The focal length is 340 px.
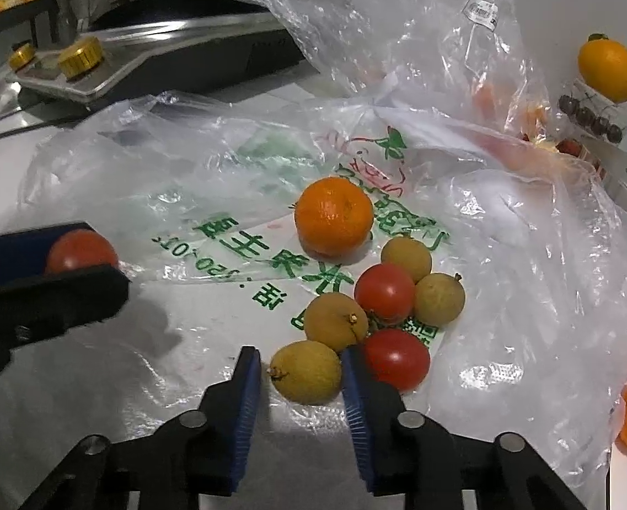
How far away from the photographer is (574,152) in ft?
0.996

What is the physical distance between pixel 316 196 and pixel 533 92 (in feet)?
1.113

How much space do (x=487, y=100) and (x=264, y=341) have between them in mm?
267

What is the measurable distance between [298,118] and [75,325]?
0.197 meters

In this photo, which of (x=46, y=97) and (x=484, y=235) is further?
(x=46, y=97)

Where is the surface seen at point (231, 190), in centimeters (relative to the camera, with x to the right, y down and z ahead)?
(-5.2, -4.1, 20.8)

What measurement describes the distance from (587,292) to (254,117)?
0.234 metres

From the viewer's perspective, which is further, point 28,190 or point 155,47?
point 155,47

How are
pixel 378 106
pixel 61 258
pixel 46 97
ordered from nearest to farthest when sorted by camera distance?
pixel 61 258 < pixel 378 106 < pixel 46 97

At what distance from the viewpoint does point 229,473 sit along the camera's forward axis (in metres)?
0.061

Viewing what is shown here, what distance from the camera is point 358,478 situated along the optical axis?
0.103 meters

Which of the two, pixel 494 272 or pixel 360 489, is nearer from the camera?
pixel 360 489

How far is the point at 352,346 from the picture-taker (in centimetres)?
11.5

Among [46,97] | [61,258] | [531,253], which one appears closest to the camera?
[61,258]

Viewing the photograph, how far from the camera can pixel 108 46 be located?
0.771 feet

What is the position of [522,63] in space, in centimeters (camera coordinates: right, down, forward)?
(19.6, -18.0, 23.6)

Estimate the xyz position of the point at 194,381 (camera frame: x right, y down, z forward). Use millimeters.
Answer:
(-47, 49, 122)

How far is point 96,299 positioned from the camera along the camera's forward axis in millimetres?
88

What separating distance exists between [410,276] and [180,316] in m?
0.104

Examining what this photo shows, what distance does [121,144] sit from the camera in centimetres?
17.9

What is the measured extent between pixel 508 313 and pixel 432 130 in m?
0.122

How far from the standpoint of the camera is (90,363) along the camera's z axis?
11.6 cm

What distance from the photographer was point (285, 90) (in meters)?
0.364
